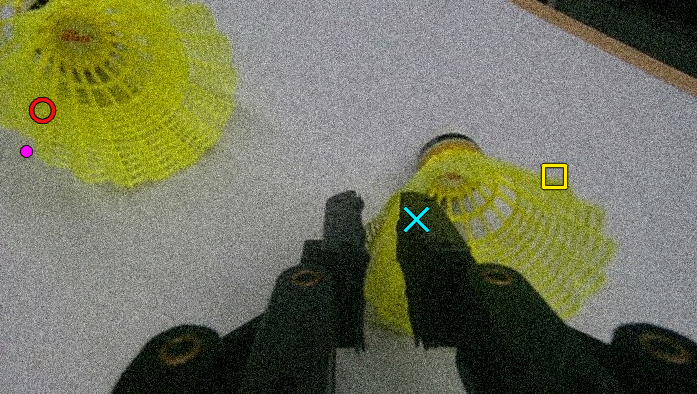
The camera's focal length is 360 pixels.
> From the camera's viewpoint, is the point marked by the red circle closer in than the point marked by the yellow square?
Yes
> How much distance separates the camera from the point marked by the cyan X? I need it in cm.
Roughly 8.4cm.
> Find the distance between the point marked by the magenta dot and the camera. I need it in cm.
The point marked by the magenta dot sits about 12.6cm away.
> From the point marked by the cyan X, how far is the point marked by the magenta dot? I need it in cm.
Around 13.9cm.
